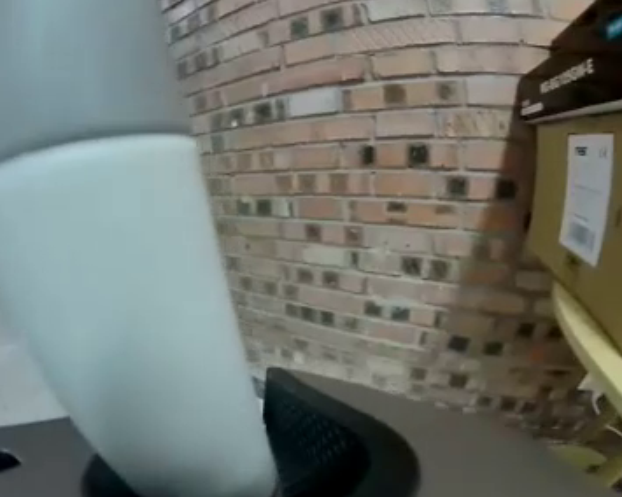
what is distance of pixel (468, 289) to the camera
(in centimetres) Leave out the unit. 56
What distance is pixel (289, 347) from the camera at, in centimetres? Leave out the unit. 81
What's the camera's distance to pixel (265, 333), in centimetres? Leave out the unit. 83
